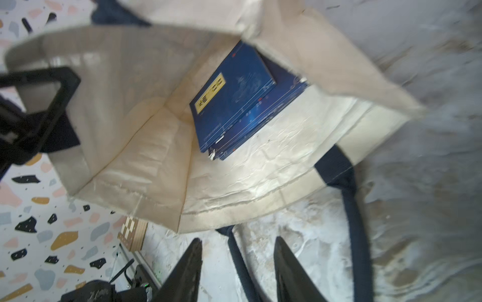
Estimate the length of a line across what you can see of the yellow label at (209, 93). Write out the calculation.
Physical size ≈ 8.5 cm
Endpoints: (196, 109), (223, 77)
Size in the image = √((223 − 196)² + (109 − 77)²) = 42 px
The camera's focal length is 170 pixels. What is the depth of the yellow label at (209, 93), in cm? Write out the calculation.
Depth = focal length × physical size ÷ size in the image = 170 × 8.5 ÷ 42 = 34.4 cm
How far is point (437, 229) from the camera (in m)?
0.137
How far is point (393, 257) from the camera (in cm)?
14.8
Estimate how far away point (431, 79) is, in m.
0.163
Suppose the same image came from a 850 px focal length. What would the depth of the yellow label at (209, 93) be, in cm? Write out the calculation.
Depth = focal length × physical size ÷ size in the image = 850 × 8.5 ÷ 42 = 172.0 cm
